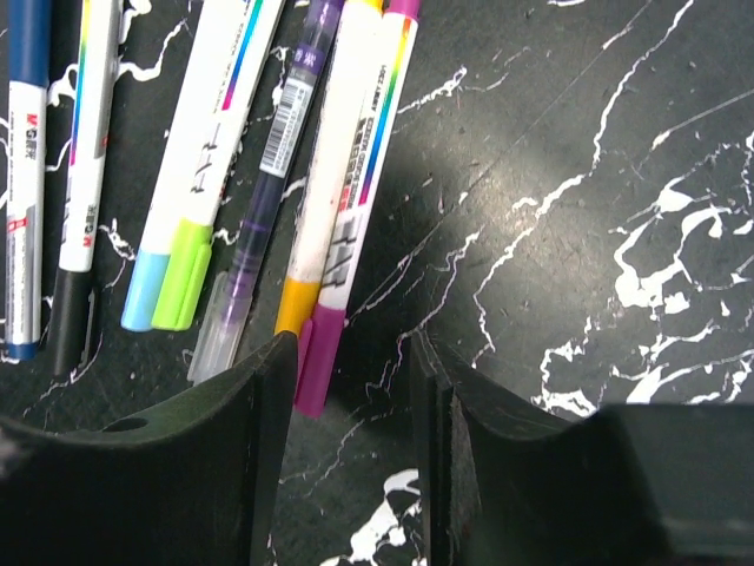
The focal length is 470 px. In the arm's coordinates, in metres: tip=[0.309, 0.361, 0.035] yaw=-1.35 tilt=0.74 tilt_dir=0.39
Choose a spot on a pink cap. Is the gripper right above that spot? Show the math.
Pink cap: at (313, 367)
Where the gripper would land: (361, 327)
Gap right in the image ≈ -0.015 m
Gap up in the image ≈ -0.012 m
Image right, in the arm's axes = (cos(yaw), sin(yaw)) = (cos(-1.35), sin(-1.35)) = (0.219, -0.976)
Image up, in the arm's axes = (-sin(yaw), cos(yaw)) = (0.976, 0.219)
Move = gap right * image right + gap up * image up = -0.015 * (0.219, -0.976) + (-0.012) * (0.976, 0.219) = (-0.015, 0.012) m
New position = tip + move = (0.309, 0.361) + (-0.015, 0.012) = (0.294, 0.373) m
Distance to move = sqrt((-0.015)^2 + 0.012^2) = 0.019 m
Lined up (within 0.02 m)? 0.019 < 0.02, so yes
